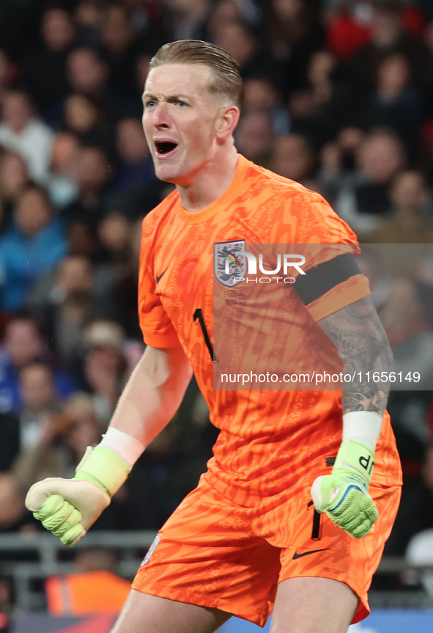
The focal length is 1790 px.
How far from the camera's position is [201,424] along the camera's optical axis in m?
9.95

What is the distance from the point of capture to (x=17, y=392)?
11.5m

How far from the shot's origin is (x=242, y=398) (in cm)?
503

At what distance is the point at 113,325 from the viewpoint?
11.0m

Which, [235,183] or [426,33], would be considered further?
[426,33]

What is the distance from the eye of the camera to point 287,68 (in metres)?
13.2

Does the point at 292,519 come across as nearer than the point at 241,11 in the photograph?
Yes

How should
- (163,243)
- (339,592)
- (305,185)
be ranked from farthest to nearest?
1. (305,185)
2. (163,243)
3. (339,592)

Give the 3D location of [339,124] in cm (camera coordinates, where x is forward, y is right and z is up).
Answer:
(1209, 83, 130)

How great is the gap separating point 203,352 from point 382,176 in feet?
19.0

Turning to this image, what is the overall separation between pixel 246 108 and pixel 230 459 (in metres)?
7.28

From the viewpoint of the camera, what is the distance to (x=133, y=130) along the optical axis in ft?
38.7

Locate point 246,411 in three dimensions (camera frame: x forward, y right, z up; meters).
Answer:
(5.05, 0.09, -0.27)

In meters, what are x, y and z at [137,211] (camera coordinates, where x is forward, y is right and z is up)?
(11.28, -0.50, 0.66)

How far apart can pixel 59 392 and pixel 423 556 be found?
2793mm

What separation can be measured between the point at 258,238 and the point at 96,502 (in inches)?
39.0

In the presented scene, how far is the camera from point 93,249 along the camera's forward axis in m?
11.7

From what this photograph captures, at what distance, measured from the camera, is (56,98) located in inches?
570

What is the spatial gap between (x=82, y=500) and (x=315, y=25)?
8800mm

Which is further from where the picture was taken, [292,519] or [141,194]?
[141,194]

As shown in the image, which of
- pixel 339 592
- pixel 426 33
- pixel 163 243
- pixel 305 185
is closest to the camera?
pixel 339 592

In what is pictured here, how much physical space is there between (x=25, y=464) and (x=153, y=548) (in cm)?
560

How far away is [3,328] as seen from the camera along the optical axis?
12.2m
